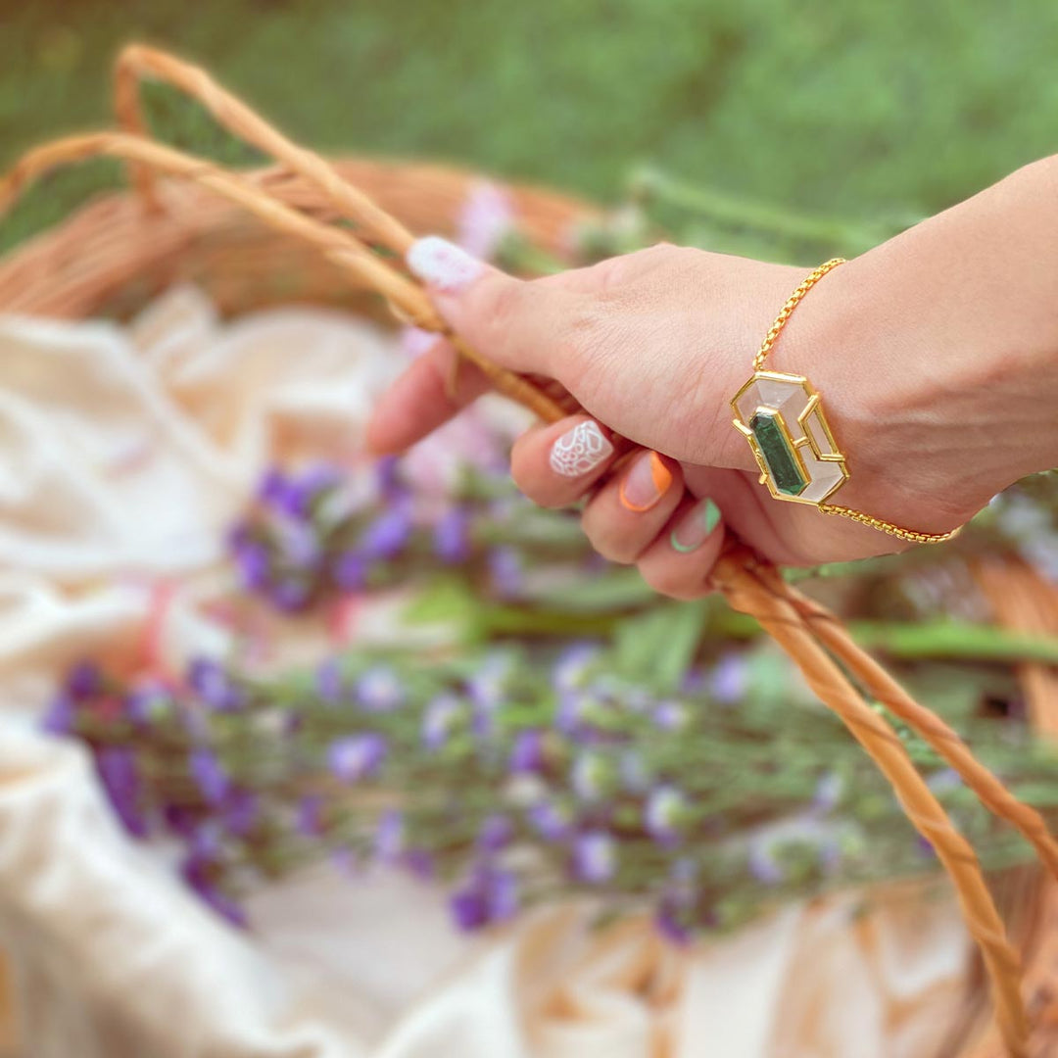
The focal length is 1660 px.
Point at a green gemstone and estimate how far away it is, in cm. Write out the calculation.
Position in the image: (778, 454)
Edges: (758, 410), (797, 495)
Span in the image = √((797 - 758)² + (495 - 410)²) = 94 px
Real span ≈ 1.9 cm
Depth = focal length · real span / span in the image = 1660 · 1.9 / 94 = 33.6 cm
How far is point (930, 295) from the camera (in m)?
0.322
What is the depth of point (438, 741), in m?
0.507
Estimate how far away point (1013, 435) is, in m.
0.330
